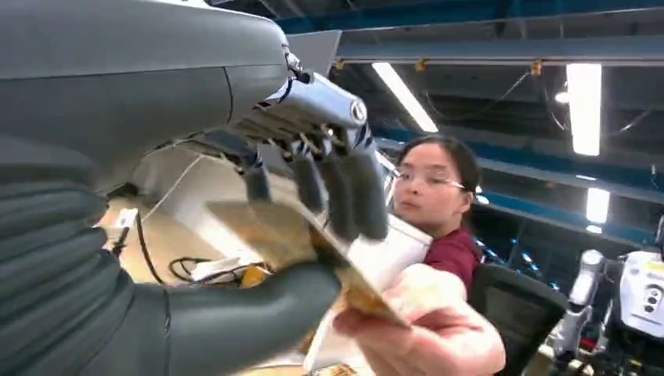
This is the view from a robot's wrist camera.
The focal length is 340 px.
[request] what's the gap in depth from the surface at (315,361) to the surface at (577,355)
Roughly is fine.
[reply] roughly 4 ft
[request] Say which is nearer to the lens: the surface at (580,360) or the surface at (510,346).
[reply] the surface at (510,346)
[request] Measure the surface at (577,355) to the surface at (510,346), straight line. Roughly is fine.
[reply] roughly 4 ft
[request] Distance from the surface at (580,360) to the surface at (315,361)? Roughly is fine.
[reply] roughly 6 ft
